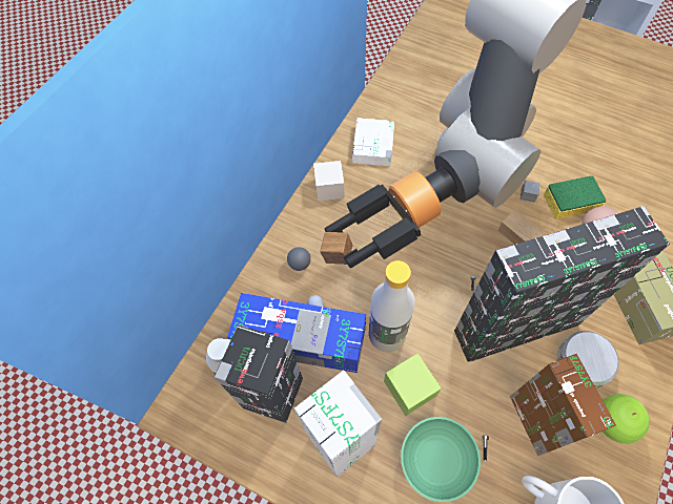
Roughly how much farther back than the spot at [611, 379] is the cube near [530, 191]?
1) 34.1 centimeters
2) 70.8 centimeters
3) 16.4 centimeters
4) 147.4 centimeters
3) 16.4 centimeters
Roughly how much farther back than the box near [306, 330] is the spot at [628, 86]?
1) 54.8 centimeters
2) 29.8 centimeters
2) 29.8 centimeters
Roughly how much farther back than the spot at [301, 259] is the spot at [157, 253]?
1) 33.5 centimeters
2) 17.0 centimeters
2) 17.0 centimeters
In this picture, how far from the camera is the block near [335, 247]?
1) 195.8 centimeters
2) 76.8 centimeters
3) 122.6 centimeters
2) 76.8 centimeters
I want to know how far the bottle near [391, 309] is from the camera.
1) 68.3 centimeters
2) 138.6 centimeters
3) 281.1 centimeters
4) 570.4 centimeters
1) 68.3 centimeters
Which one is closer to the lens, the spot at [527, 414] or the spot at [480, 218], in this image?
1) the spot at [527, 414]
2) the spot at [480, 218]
1) the spot at [527, 414]
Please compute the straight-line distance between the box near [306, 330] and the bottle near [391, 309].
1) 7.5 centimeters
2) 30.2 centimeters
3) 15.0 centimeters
3) 15.0 centimeters
